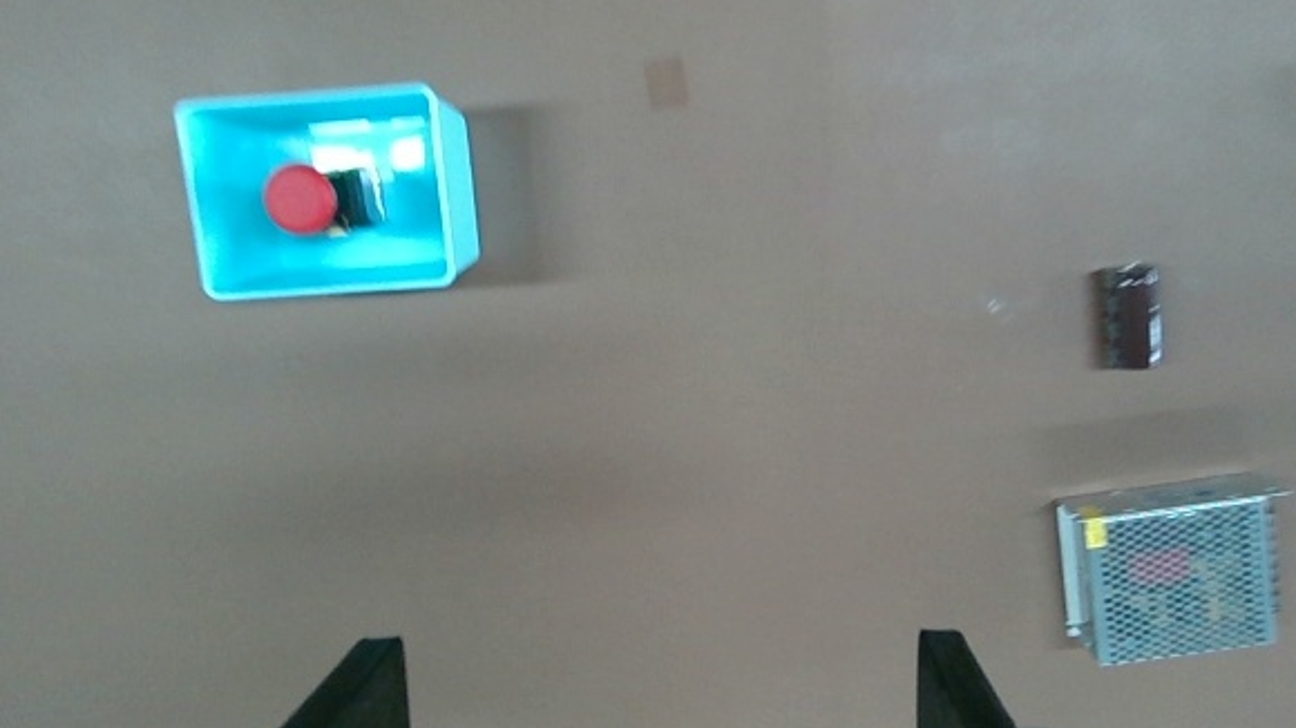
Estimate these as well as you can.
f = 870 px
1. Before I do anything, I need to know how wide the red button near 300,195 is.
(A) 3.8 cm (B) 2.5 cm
A
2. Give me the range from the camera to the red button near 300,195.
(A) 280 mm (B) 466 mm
B
